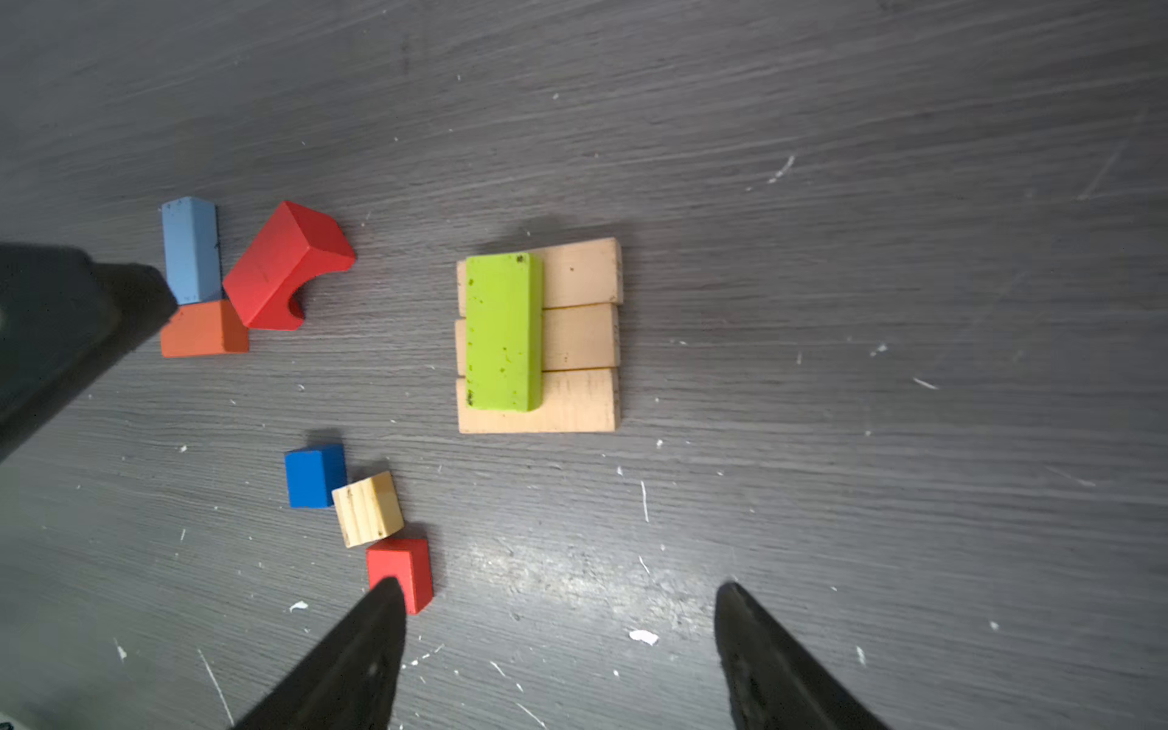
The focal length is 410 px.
Operator: Sweeping your eyes across from the left edge, would the orange block at column 202, row 330 be seen after or before the midpoint?
Robot: before
Operator: To centre the light blue plank at column 190, row 250, which direction would be productive to pan, right or left?
Robot: left
Operator: Which sits closer to the frame's right border: the blue cube at column 314, row 476 or the lime green plank at column 503, row 333?
Robot: the lime green plank
Operator: Pushed sideways the short way to the frame's border, which border does the red arch block at column 284, row 266 hit, right or left?
Robot: left
Operator: Within the frame, could more equal-width items be lined up side by side to the left of the orange block at column 202, row 330 than to its right?
Robot: no
